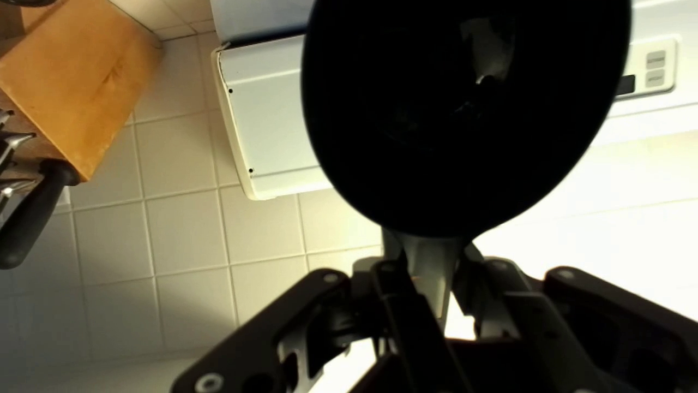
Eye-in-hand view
Input: What's the range from the camera to the spot at (x=332, y=221)? Give it in inches.
Output: 22.3 in.
Input: how far away is the spot at (x=290, y=307) from the camera in this shot
Give it in inches.
Output: 4.2 in.
Input: For the spot at (x=55, y=152) and the spot at (x=334, y=226), whose distance to the camera is larger?
Output: The spot at (x=334, y=226).
